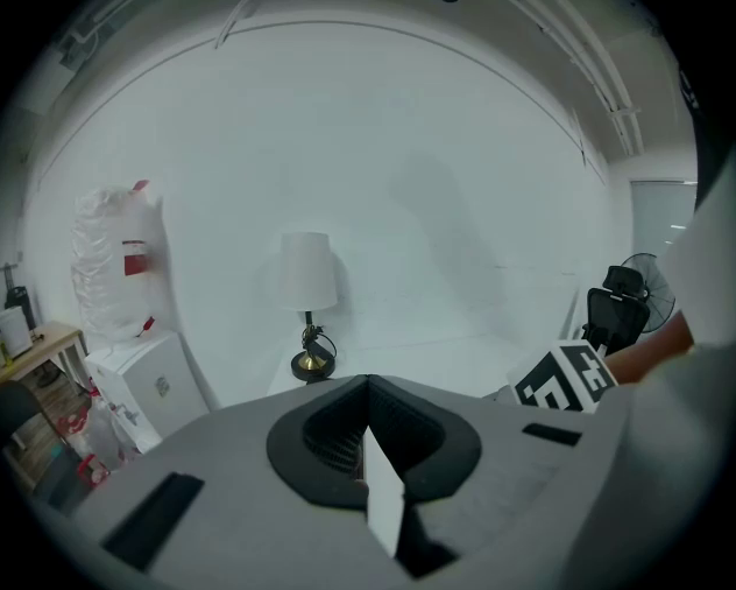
Prompt: Can you tell if point <359, 240> is more than 0.28 m away from the camera?
Response: Yes

Prompt: Camera-to-point <501, 238> range?
Response: 0.616 m

Prompt: how far away is point <452, 219> from the camera in this shot
Response: 0.558 m

Prompt: Find the depth of point <495, 215>.
Response: 0.586 m

Prompt: Estimate depth: point <347, 261>.
Response: 0.526 m

Prompt: Please report the distance between the lens and point <482, 198>.
Response: 0.560 m

Prompt: What depth does the camera see point <474, 356> at?
Response: 0.558 m

